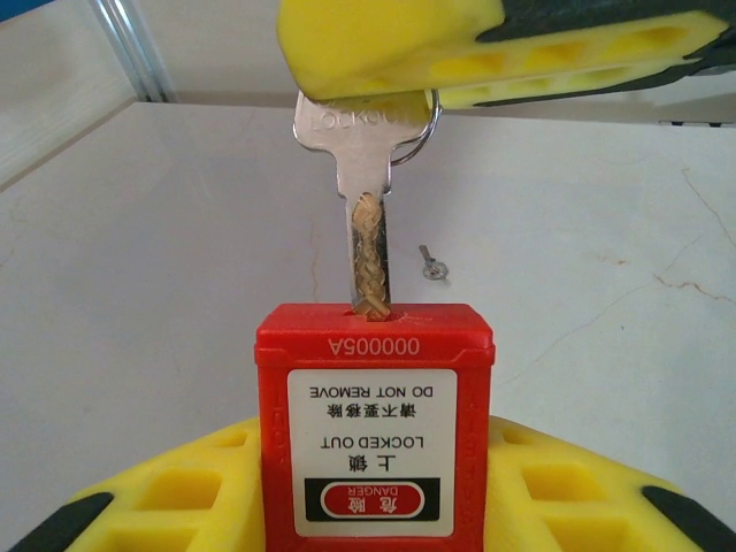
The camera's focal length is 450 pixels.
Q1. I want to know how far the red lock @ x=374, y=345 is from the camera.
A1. ~2.8 inches

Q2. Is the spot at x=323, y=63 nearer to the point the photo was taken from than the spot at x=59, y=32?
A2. Yes

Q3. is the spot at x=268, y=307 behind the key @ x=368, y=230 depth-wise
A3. Yes

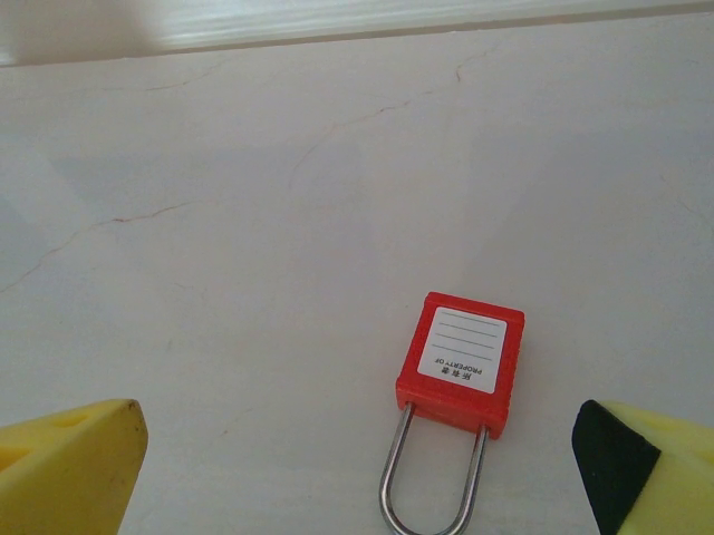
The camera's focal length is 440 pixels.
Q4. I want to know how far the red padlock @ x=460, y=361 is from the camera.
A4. ~6.2 inches

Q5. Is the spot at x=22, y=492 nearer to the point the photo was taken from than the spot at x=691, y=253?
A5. Yes

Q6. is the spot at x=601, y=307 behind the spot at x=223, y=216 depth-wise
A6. No

